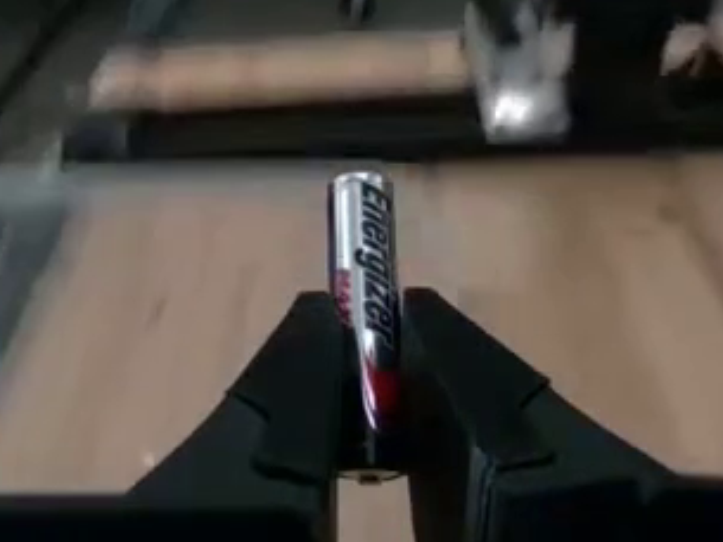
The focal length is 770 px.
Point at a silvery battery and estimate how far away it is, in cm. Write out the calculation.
Position in the image: (359, 207)
Opposite edges: (357, 173), (379, 479)
Span in the image = sqrt((379 - 357)^2 + (479 - 173)^2) = 307 px
Real span ≈ 4.1 cm
Depth = focal length * real span / span in the image = 770 * 4.1 / 307 = 10.3 cm
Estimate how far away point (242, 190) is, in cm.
51.0
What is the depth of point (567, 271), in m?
0.42
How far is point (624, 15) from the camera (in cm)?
43.8
